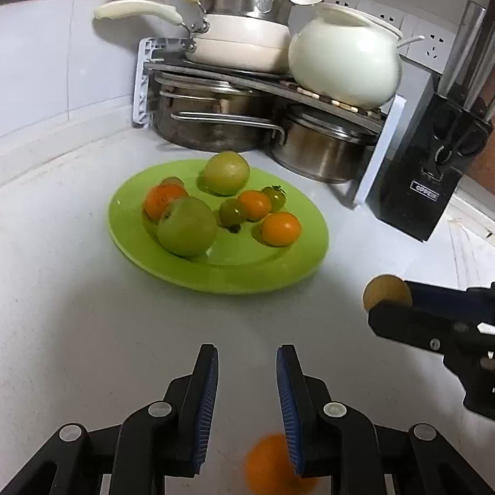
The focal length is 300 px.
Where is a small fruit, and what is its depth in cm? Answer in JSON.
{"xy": [159, 195], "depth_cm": 25.6}
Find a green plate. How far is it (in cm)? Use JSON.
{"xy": [238, 264], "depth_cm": 26.0}
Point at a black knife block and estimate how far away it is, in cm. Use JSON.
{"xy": [417, 184], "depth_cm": 34.0}
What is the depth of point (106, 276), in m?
0.23
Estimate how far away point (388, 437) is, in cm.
6.6
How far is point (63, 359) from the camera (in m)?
0.17
